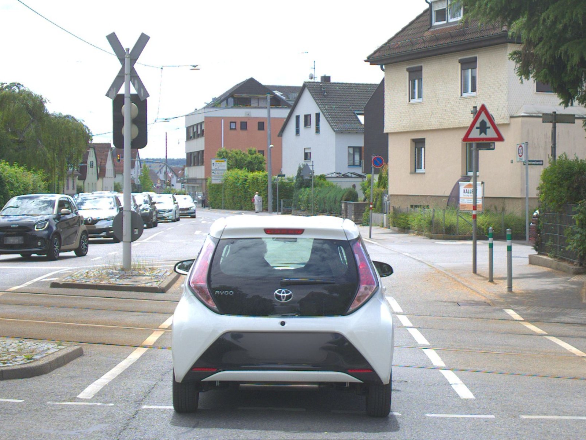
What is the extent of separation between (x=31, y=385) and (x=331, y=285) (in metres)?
3.08

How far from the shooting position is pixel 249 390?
8456mm

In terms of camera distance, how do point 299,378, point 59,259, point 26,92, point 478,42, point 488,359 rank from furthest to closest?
point 26,92
point 478,42
point 59,259
point 488,359
point 299,378

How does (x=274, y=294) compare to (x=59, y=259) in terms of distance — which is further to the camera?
(x=59, y=259)

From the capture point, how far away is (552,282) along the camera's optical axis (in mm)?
21719

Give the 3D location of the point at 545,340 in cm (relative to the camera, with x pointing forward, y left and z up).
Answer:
(1473, -297, -141)

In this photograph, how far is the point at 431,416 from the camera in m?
9.49

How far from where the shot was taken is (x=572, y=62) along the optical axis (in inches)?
941

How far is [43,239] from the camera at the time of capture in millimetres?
28753

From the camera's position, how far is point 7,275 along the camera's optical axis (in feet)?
77.0

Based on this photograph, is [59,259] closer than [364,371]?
No

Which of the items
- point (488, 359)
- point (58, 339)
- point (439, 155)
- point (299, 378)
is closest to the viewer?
point (299, 378)

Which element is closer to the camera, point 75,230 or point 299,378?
point 299,378

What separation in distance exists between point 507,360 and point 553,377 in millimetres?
1094

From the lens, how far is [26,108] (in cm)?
6531

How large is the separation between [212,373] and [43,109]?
60.0 m

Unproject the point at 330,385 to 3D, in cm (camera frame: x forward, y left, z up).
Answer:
(845, -25, -110)

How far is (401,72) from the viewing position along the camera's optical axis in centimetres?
5121

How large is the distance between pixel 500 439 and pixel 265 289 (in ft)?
6.23

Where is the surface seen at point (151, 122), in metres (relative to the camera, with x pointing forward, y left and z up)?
(23.41, 2.63, 1.80)

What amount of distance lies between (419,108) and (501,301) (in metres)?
31.6

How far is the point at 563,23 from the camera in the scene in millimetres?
21907

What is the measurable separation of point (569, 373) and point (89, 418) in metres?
5.20
